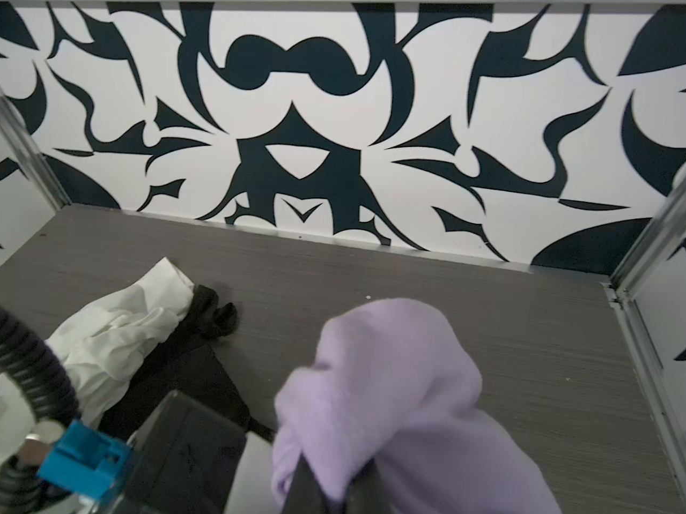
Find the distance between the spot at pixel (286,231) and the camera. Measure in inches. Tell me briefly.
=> From the lens, the spot at pixel (286,231) is about 30.0 inches away.
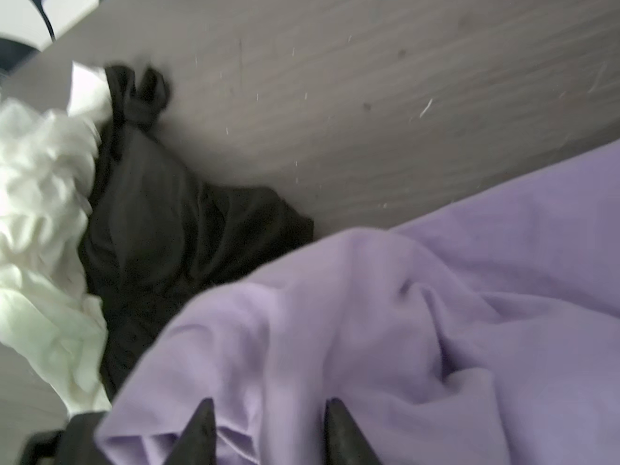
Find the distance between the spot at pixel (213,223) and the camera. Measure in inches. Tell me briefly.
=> From the lens, the spot at pixel (213,223) is about 10.4 inches away.
